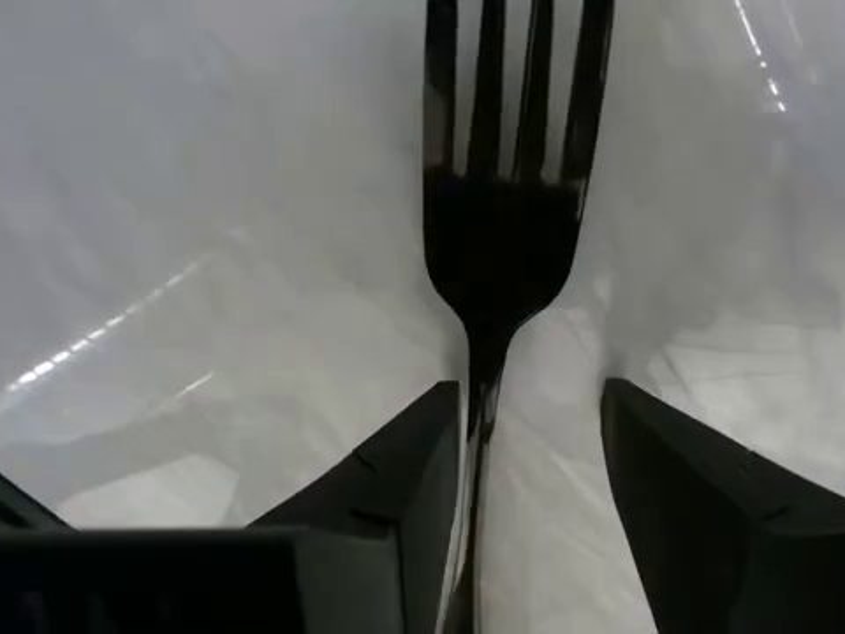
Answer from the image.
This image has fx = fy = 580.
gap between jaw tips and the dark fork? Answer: Approximately 37 mm.
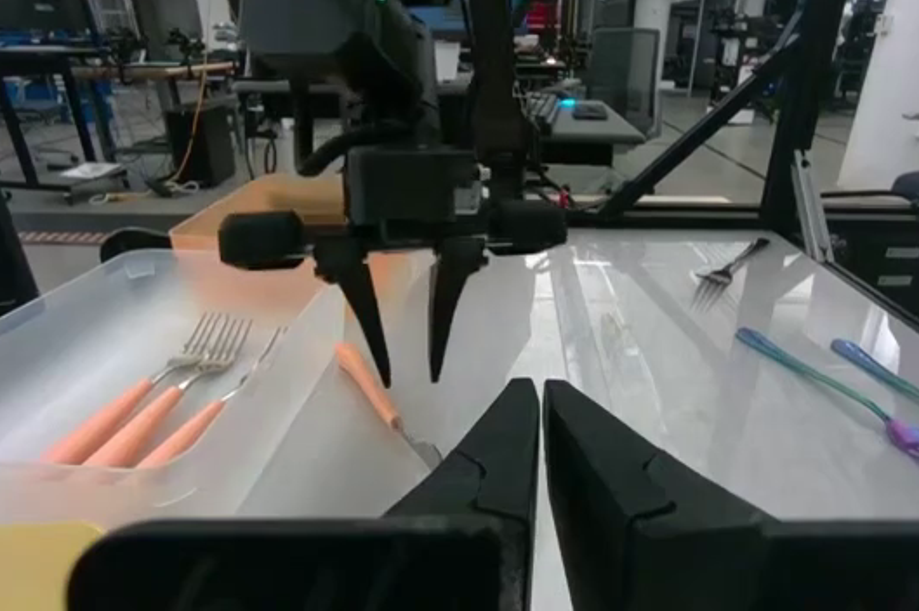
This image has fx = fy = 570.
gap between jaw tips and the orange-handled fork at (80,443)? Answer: Approximately 334 mm.
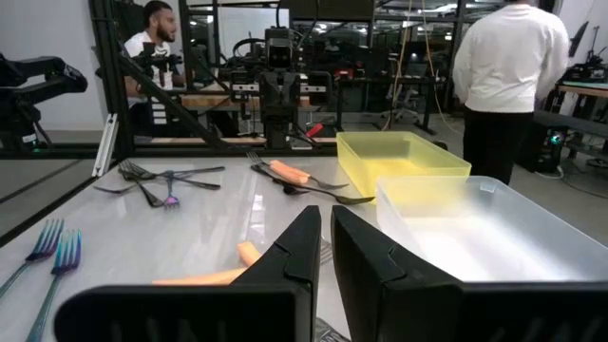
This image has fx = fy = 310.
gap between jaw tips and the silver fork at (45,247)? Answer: Approximately 444 mm.
